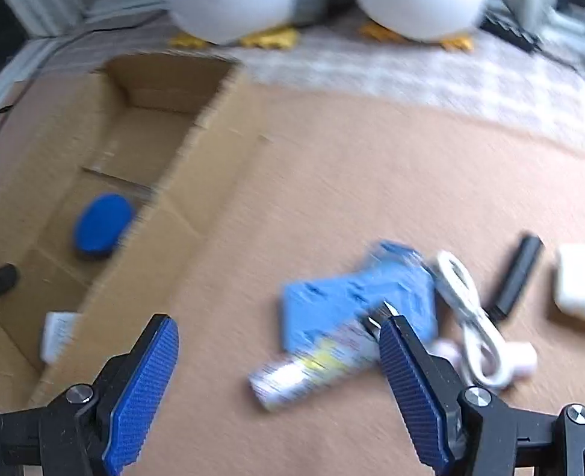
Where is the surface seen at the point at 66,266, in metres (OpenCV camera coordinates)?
(-0.174, 0.024, 0.249)

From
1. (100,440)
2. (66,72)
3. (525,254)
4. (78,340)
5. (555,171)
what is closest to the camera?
(100,440)

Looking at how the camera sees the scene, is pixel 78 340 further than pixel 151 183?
No

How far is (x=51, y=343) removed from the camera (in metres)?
0.190

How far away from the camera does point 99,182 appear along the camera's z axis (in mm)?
283

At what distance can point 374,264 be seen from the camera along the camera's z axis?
192 millimetres

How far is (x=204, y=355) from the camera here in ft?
0.668

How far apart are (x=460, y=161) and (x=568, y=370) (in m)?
0.149

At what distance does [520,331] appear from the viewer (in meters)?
0.172

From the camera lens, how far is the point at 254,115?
0.800 ft

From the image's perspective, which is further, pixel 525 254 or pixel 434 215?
pixel 434 215

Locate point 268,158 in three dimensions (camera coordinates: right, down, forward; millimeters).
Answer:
(-17, -56, 260)

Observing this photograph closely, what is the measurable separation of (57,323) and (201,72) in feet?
0.656

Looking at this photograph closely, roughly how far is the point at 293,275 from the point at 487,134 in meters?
0.169

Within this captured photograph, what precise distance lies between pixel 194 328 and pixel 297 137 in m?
0.151

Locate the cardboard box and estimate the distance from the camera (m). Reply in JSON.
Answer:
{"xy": [180, 191], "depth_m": 0.195}

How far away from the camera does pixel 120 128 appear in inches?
12.15

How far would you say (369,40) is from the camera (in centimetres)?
30.7
